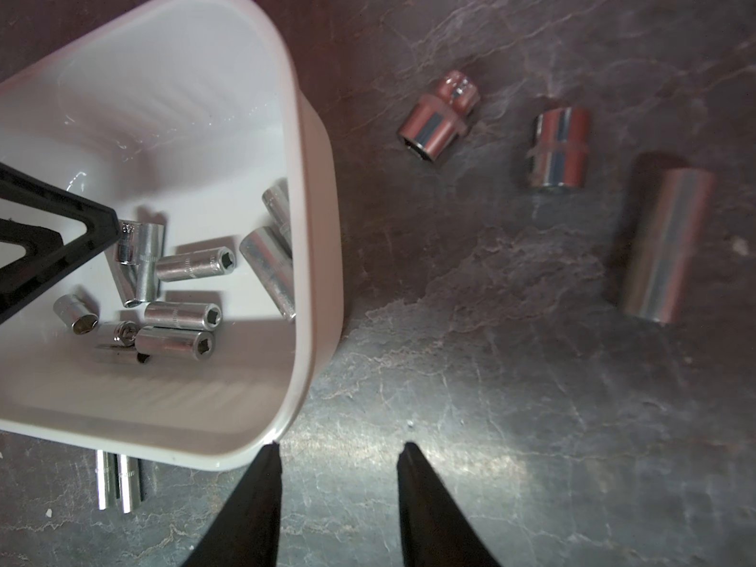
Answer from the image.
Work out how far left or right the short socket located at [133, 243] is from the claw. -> 0.130 meters to the left.
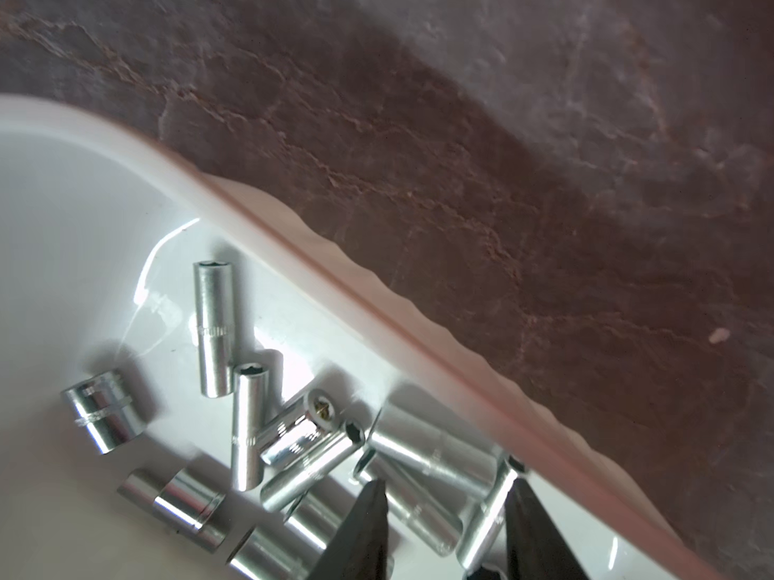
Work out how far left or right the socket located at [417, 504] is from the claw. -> 0.010 meters to the left.
